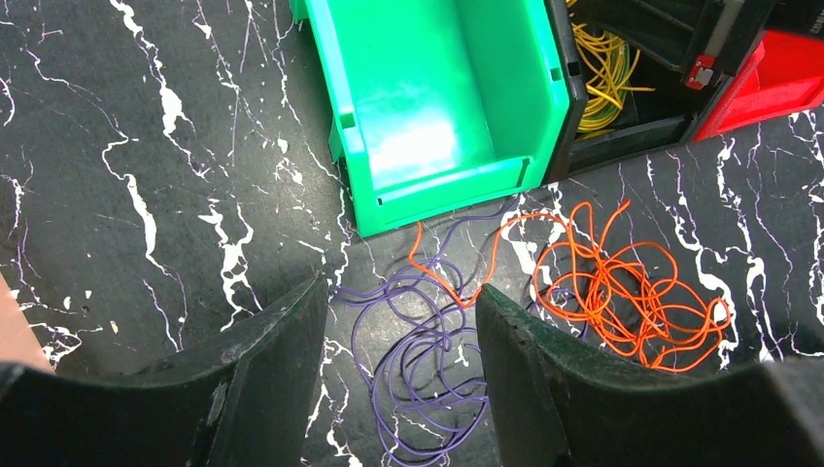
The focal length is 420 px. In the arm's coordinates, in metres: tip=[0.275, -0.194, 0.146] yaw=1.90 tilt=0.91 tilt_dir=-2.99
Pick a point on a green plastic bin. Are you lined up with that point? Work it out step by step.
Green plastic bin: at (447, 87)
Spot straight below the gripper: (356, 267)
Gap right in the picture ~ 0.061 m
Gap up in the picture ~ 0.121 m
Picture right, in the arm's axes = (cos(yaw), sin(yaw)) = (cos(1.90), sin(1.90)) = (-0.323, 0.946)
Picture up, in the arm's axes = (-sin(yaw), cos(yaw)) = (-0.946, -0.323)
Move = gap right * picture right + gap up * picture up = 0.061 * (-0.323, 0.946) + 0.121 * (-0.946, -0.323) = (-0.134, 0.019) m
New position = tip + move = (0.275, -0.194) + (-0.134, 0.019) = (0.141, -0.175) m
Length of the move = sqrt((-0.134)**2 + 0.019**2) = 0.135 m
Lined up (within 0.02 m)? 0.135 >= 0.02, so no
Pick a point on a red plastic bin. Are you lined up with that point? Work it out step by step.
Red plastic bin: at (776, 88)
Spot straight below the gripper: (356, 267)
Gap right in the picture ~ 0.288 m
Gap up in the picture ~ 0.123 m
Picture right, in the arm's axes = (cos(yaw), sin(yaw)) = (cos(1.90), sin(1.90)) = (-0.323, 0.946)
Picture up, in the arm's axes = (-sin(yaw), cos(yaw)) = (-0.946, -0.323)
Move = gap right * picture right + gap up * picture up = 0.288 * (-0.323, 0.946) + 0.123 * (-0.946, -0.323) = (-0.209, 0.233) m
New position = tip + move = (0.275, -0.194) + (-0.209, 0.233) = (0.066, 0.039) m
Length of the move = sqrt((-0.209)**2 + 0.233**2) = 0.313 m
Lined up (within 0.02 m)? 0.313 >= 0.02, so no
